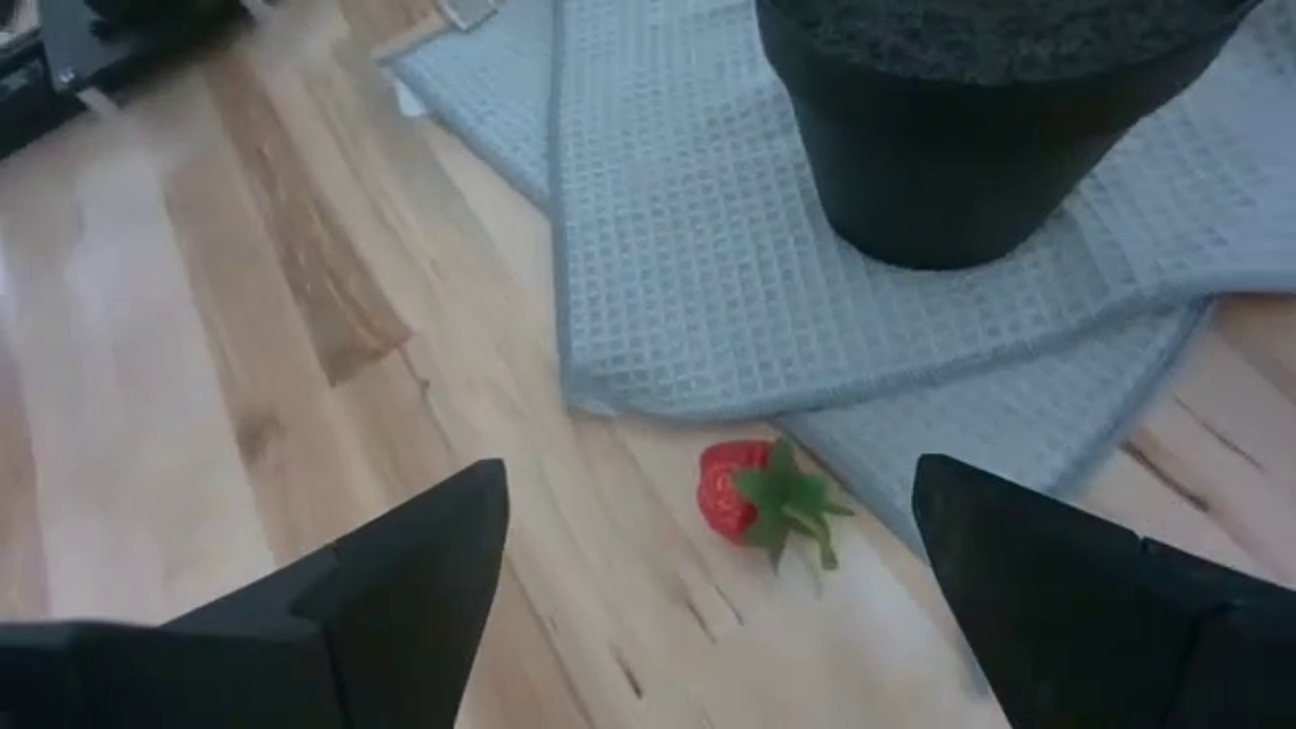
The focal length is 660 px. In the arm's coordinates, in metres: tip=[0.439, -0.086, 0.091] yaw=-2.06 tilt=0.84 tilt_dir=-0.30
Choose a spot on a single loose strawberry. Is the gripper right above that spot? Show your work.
Single loose strawberry: at (756, 493)
Spot straight below the gripper: (754, 578)
Gap right in the picture ~ 0.003 m
Gap up in the picture ~ 0.018 m
Picture right, in the arm's axes = (cos(yaw), sin(yaw)) = (cos(-2.06), sin(-2.06)) = (-0.470, -0.883)
Picture up, in the arm's axes = (-sin(yaw), cos(yaw)) = (0.883, -0.470)
Move = gap right * picture right + gap up * picture up = 0.003 * (-0.470, -0.883) + 0.018 * (0.883, -0.470) = (0.014, -0.011) m
Target = tip + move = (0.439, -0.086) + (0.014, -0.011) = (0.453, -0.097) m
Distance to move = sqrt(0.014**2 + (-0.011)**2) = 0.018 m
Lined up (within 0.02 m)? 0.018 < 0.02, so yes
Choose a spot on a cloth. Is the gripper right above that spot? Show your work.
Cloth: at (811, 264)
Spot straight below the gripper: (754, 578)
Gap right in the picture ~ 0.028 m
Gap up in the picture ~ 0.107 m
Picture right, in the arm's axes = (cos(yaw), sin(yaw)) = (cos(-2.06), sin(-2.06)) = (-0.470, -0.883)
Picture up, in the arm's axes = (-sin(yaw), cos(yaw)) = (0.883, -0.470)
Move = gap right * picture right + gap up * picture up = 0.028 * (-0.470, -0.883) + 0.107 * (0.883, -0.470) = (0.081, -0.075) m
Target = tip + move = (0.439, -0.086) + (0.081, -0.075) = (0.520, -0.161) m
Distance to move = sqrt(0.081**2 + (-0.075)**2) = 0.110 m
Lined up (within 0.02 m)? 0.110 >= 0.02, so no
